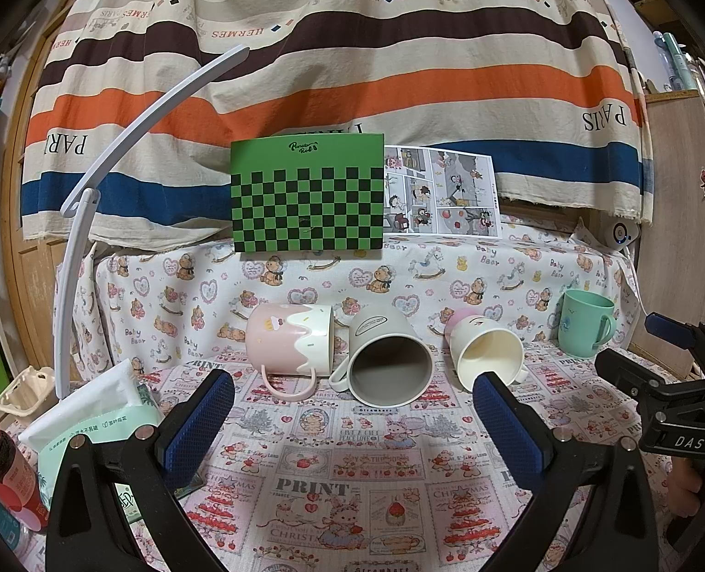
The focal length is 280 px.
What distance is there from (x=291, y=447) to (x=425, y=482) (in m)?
0.11

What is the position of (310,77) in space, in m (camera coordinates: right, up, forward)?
(-0.058, 0.291, 0.312)

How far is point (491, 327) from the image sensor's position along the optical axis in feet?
0.87

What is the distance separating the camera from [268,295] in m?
0.34

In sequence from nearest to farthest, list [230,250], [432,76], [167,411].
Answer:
1. [167,411]
2. [230,250]
3. [432,76]

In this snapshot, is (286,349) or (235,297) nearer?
(286,349)

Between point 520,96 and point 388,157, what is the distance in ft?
0.87

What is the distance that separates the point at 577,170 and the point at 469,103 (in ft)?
0.74

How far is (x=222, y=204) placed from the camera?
14.21 inches

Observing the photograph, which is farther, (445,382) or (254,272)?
(254,272)

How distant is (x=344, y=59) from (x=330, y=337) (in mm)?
389

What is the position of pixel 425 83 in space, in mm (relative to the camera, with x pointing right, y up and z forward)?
(123, 340, 375)

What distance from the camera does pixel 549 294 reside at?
0.36 metres

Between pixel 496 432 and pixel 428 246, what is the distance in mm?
284

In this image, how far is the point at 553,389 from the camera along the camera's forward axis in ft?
0.86

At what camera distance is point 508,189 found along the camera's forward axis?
425mm

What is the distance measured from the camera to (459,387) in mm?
293

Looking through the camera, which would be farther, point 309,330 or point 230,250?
point 230,250

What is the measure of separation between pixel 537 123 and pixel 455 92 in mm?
152

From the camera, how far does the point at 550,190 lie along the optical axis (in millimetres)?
370

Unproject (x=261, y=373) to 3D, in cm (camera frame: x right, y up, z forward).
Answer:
(-10.0, -9.7, 29.2)

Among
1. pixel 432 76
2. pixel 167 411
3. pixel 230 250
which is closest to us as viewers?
pixel 167 411

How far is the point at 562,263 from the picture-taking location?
0.34 metres
